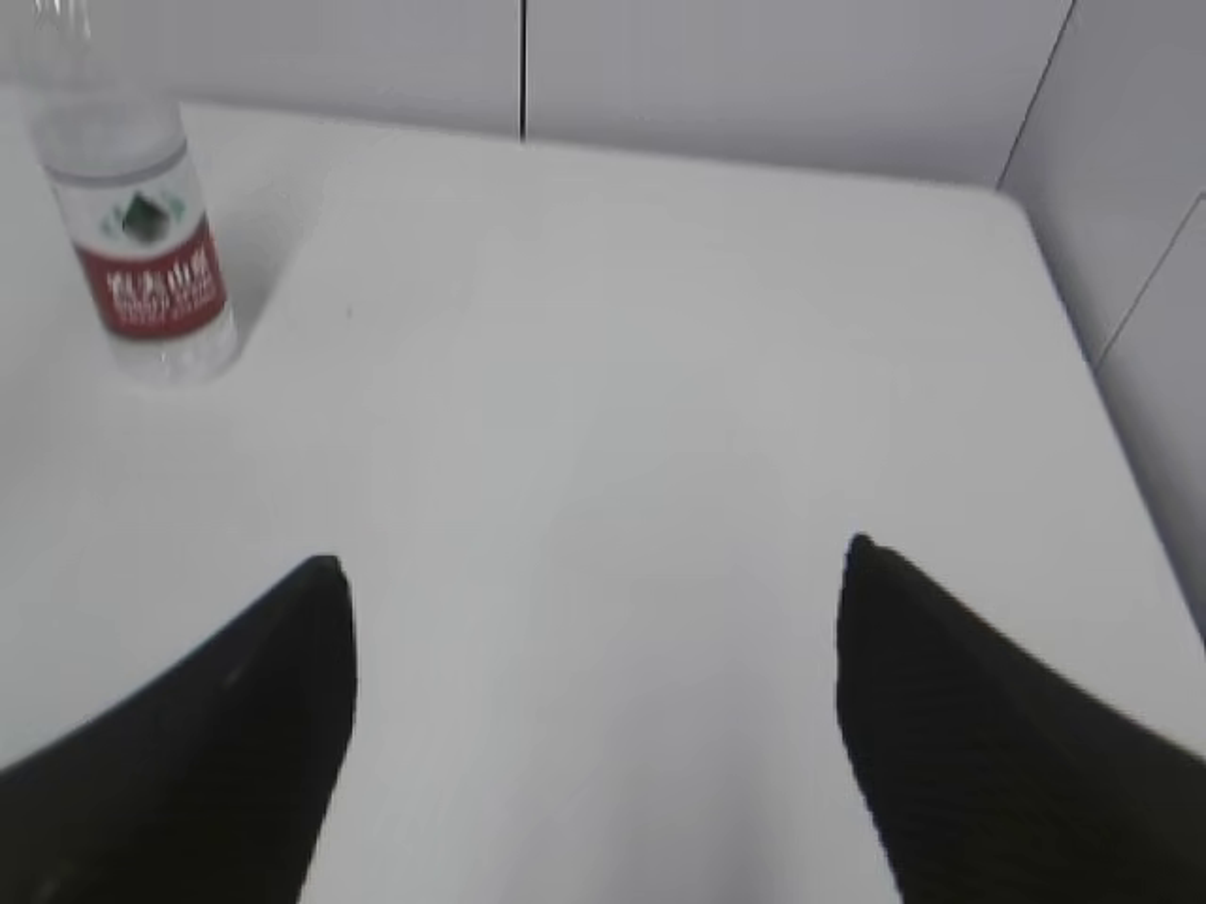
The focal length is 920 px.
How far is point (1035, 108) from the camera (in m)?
0.684
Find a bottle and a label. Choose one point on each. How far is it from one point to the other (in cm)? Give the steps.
Bottle: pixel (110, 145), depth ≈ 39.6 cm
Label: pixel (136, 226), depth ≈ 41.8 cm
Difference in the image plane ≈ 3.0 cm
Depth difference = 41.8 - 39.6 = 2.2 cm
Straight-line distance = √(difference in the image plane² + depth difference²) = √(3.0² + 2.2²) = 3.7 cm
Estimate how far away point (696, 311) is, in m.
0.570
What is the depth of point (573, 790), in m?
0.364
